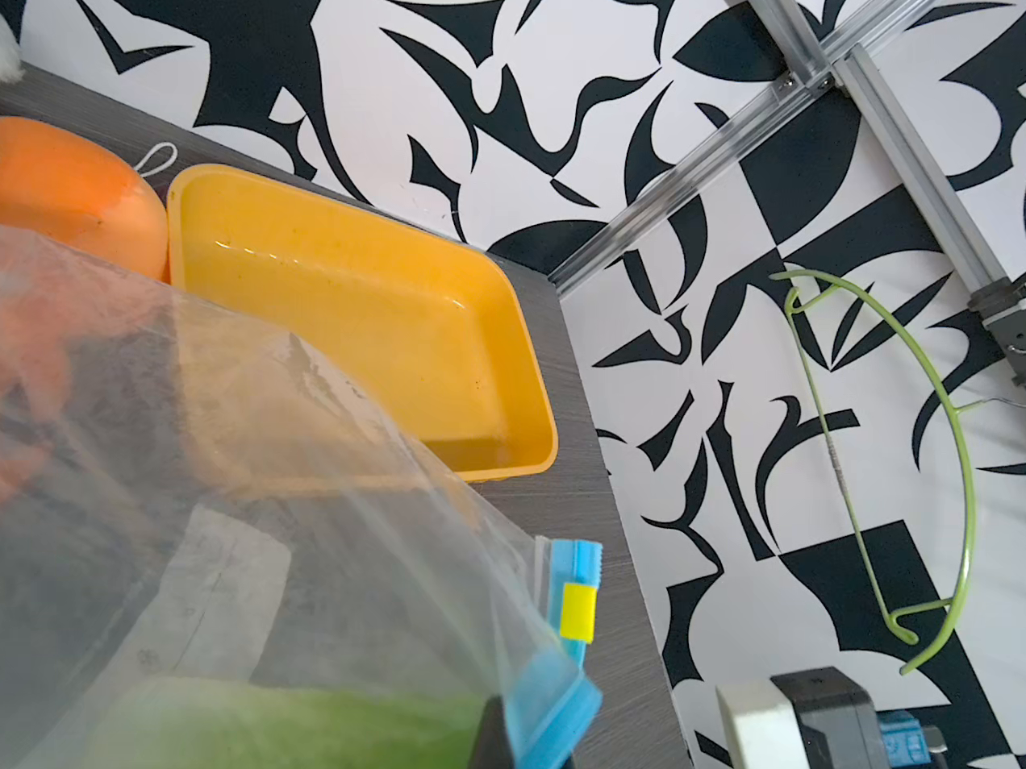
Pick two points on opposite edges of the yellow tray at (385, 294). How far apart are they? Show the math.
Physical size ~ 37.3 cm
Opposite edges: (182, 172), (553, 420)
Size in pixels = sqrt((553 - 182)**2 + (420 - 172)**2) = 446 px
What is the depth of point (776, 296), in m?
0.661
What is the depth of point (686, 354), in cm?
74.1
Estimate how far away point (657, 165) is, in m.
0.726
